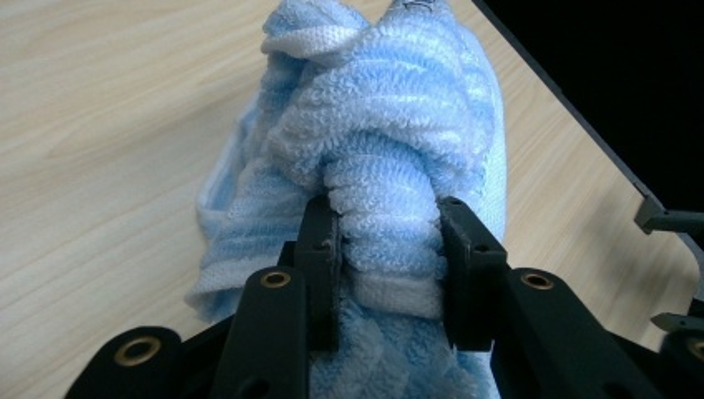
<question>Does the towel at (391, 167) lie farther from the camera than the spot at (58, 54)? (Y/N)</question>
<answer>N.</answer>
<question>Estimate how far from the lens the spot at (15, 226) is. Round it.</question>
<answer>0.19 m.</answer>
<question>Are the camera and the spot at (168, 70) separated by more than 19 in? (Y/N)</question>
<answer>N.</answer>
